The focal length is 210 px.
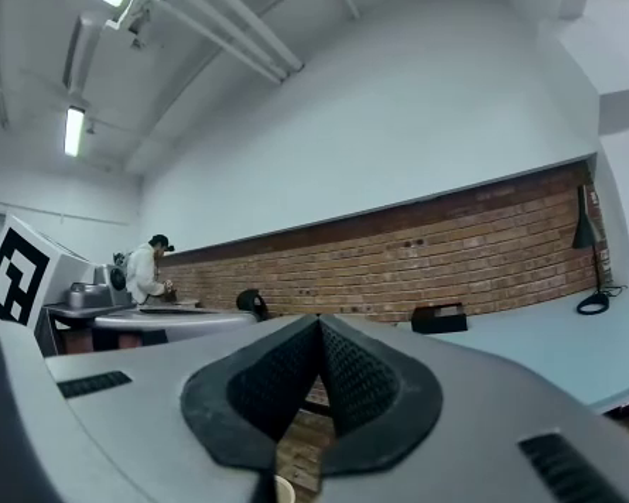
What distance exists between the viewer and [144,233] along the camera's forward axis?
3198 millimetres

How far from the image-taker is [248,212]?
169.4 centimetres

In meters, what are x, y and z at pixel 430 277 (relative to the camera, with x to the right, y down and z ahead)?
(0.639, 0.162, 1.111)

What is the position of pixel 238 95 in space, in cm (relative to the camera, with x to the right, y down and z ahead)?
(-85.9, -166.4, 185.5)

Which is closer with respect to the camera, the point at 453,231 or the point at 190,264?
the point at 453,231

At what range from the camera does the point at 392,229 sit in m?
1.219

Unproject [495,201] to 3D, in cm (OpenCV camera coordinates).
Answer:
(96.3, -22.7, 90.3)

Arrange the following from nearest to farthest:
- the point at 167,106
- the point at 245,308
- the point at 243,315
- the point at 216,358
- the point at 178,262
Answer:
the point at 216,358 → the point at 243,315 → the point at 245,308 → the point at 167,106 → the point at 178,262

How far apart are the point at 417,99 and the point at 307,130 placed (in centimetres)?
78.3

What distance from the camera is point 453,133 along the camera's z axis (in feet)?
2.896

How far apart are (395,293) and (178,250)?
2431 millimetres

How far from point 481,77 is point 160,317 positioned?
155.8cm

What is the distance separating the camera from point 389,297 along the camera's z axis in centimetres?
123.6

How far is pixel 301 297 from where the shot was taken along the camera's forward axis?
1.572 m

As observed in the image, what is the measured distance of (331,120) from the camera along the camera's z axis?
4.160 feet

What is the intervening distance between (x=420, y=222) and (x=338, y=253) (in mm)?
554

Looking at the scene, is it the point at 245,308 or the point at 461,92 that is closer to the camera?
the point at 461,92

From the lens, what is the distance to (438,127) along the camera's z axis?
91.8 centimetres

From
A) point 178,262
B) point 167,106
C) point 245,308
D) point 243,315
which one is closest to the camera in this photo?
point 243,315

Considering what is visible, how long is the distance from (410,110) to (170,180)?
10.389ft

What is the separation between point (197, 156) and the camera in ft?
7.326

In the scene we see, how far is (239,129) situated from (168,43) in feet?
3.878

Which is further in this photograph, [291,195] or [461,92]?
[291,195]
